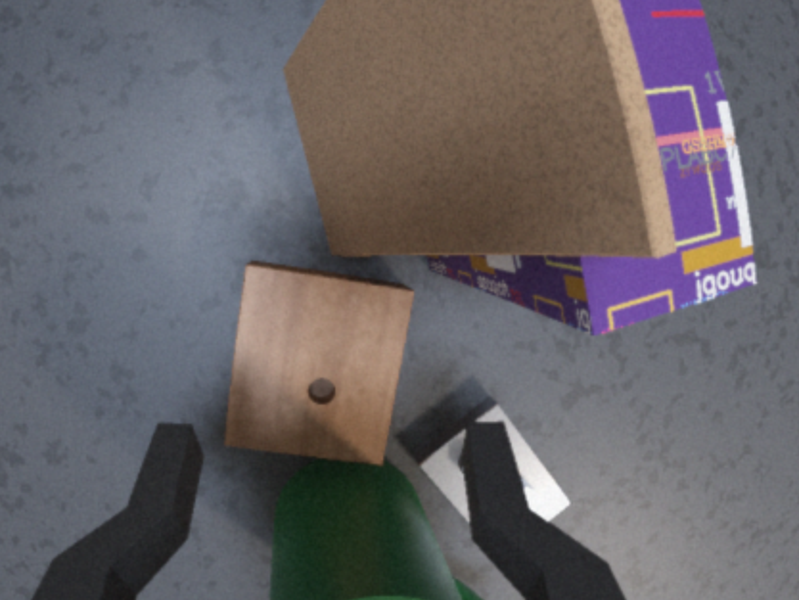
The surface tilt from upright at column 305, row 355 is 90 deg.
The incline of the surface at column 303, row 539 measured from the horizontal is 90 deg.
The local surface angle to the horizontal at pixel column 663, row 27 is 0 deg.
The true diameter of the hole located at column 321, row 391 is 1.0 centimeters.
